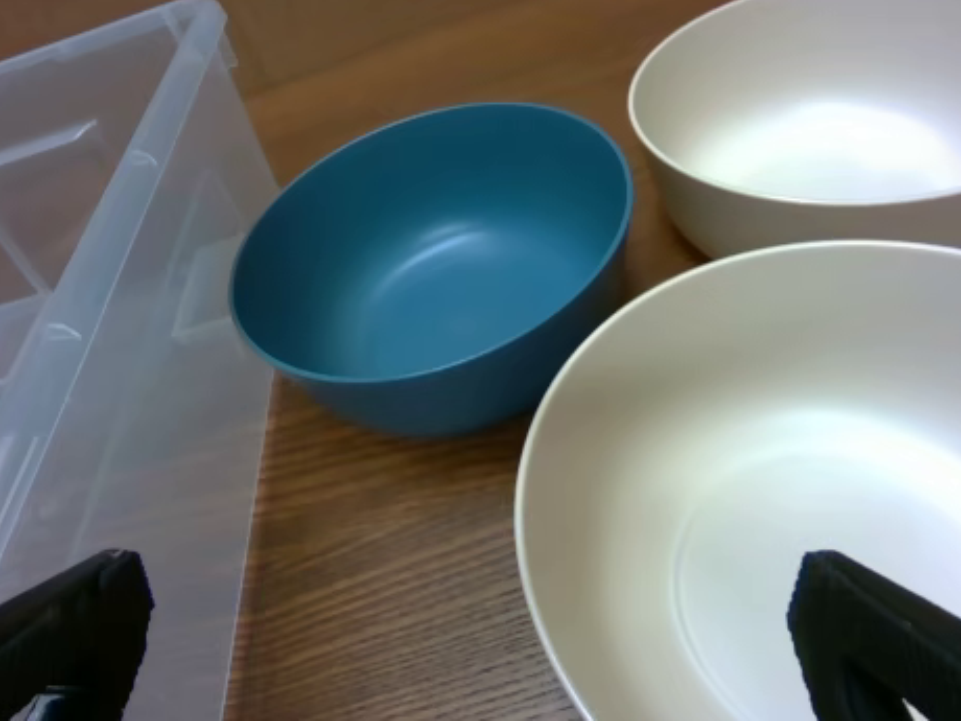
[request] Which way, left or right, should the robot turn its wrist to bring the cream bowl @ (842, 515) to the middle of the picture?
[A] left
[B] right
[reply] B
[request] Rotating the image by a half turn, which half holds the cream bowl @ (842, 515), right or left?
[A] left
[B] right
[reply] A
